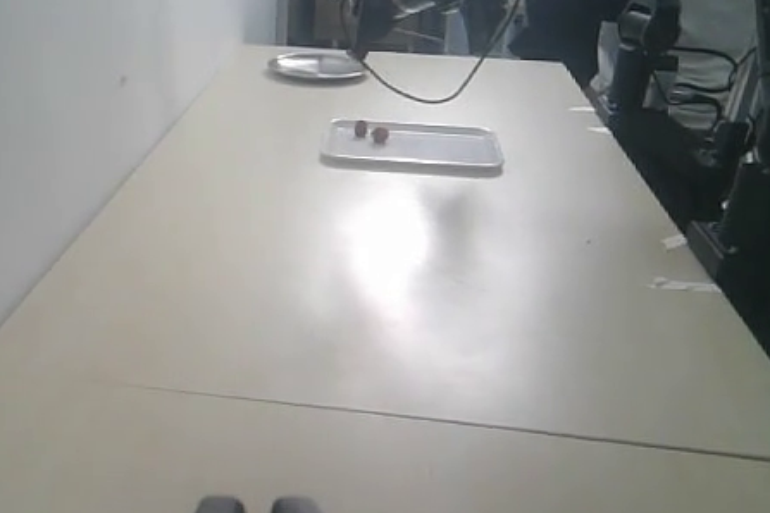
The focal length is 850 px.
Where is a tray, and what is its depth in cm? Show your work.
Pixel: (416, 145)
Edges: (324, 140), (501, 151)
Size in the image = sqrt((501 - 324)^2 + (151 - 140)^2) = 177 px
Actual size ≈ 24.4 cm
Distance from the camera = focal length * actual size / size in the image = 850 * 24.4 / 177 = 117.2 cm
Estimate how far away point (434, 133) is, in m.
1.24
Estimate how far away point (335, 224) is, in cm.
95.8
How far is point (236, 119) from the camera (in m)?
1.28
